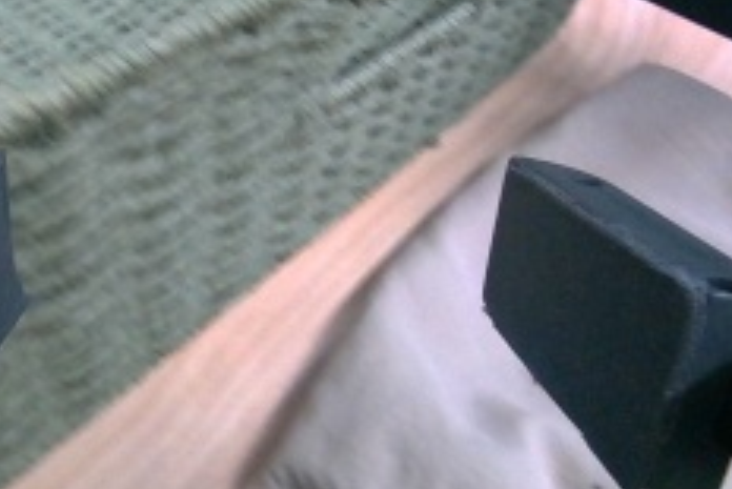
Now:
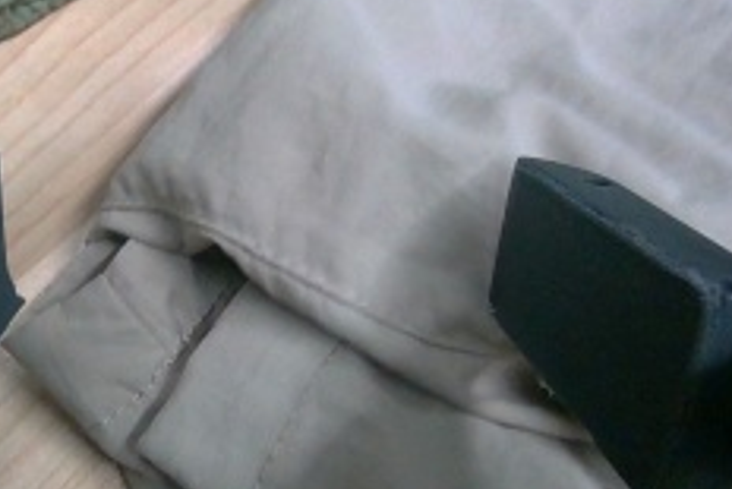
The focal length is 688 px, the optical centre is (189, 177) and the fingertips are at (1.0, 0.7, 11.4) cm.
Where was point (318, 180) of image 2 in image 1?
[407, 477]
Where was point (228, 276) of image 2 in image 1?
out of view
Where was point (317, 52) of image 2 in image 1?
[395, 386]
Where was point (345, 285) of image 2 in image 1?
out of view
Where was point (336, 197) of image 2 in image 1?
[420, 488]
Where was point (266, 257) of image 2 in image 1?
out of view
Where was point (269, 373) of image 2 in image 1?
out of view
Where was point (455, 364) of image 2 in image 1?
out of view
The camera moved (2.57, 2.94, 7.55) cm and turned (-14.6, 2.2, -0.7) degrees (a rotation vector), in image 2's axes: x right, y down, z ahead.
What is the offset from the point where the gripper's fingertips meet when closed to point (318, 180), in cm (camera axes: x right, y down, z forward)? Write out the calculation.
Match in image 1: (407, 477)
Lens distortion: small
Corrected for the turn = (407, 477) rotated by (14.6, -2.2, 0.7) degrees = (361, 286)
Disparity in y = 286 − 180 = 106 px
Pixels from centre = 286 − 177 = 109 px
Depth = (focal length × move down − pixels from centre × move ahead) ÷ disparity = (688 × 2.94 − 109 × 7.55) ÷ 106 = (2022.72 − 822.95) ÷ 106 = 1199.77 ÷ 106 = 11.3 cm
Right of the camera = (x − centre x) × depth ÷ focal length = (318 − 189) × 11.3 ÷ 688 = 2.1 cm
Down from the camera = (y − centre y) × depth ÷ focal length = (180 − 177) × 11.3 ÷ 688 = 0.0 cm
From the fingertips = (right, down, depth) − fingertips = (2.1, 0.0, 11.3) − (1.0, 0.7, 11.4) = (1.1, -0.7, -0.1) cm
If I closed now, would that point be between the fingertips? yes
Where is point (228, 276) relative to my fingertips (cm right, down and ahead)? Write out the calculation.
Match in image 1: out of view, so can't triangulate
Estimated depth ≈ 11.0 cm
Right of the camera = (x − centre x) × depth ÷ focal length = (228 − 189) × 11.0 ÷ 688 = 0.6 cm
Down from the camera = (y − centre y) × depth ÷ focal length = (276 − 177) × 11.0 ÷ 688 = 1.6 cm
From the fingertips = (right, down, depth) − fingertips = (0.6, 1.6, 11.0) − (1.0, 0.7, 11.4) = (-0.4, 0.9, -0.4) cm
If I closed now, would that point be between the fingertips? yes
